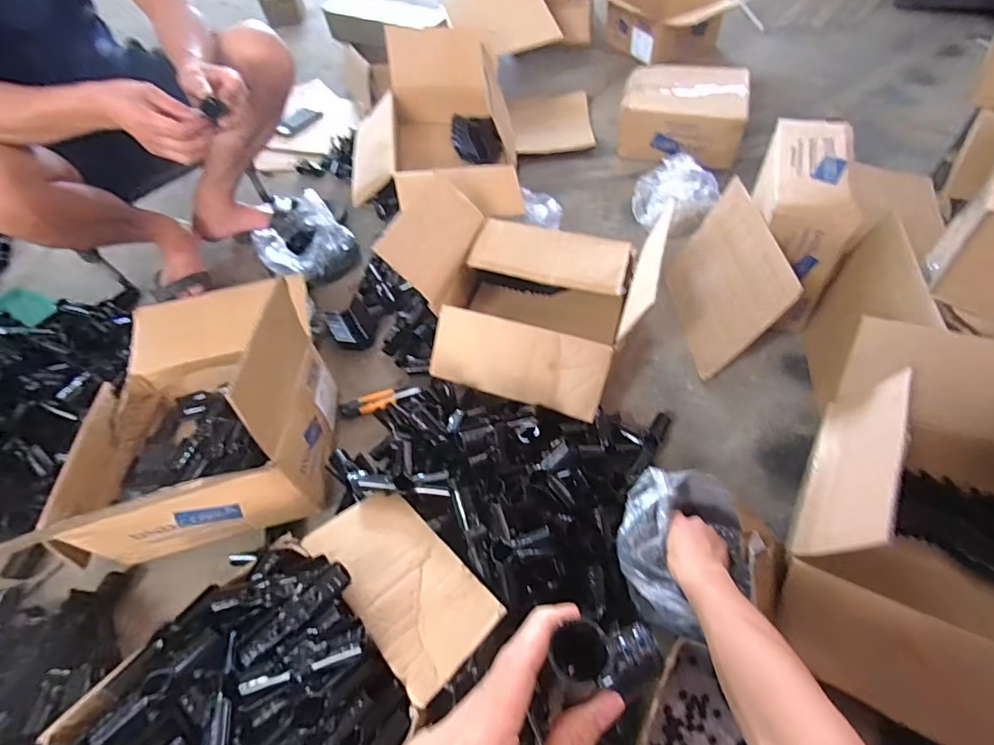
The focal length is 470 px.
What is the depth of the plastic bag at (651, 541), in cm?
68.0
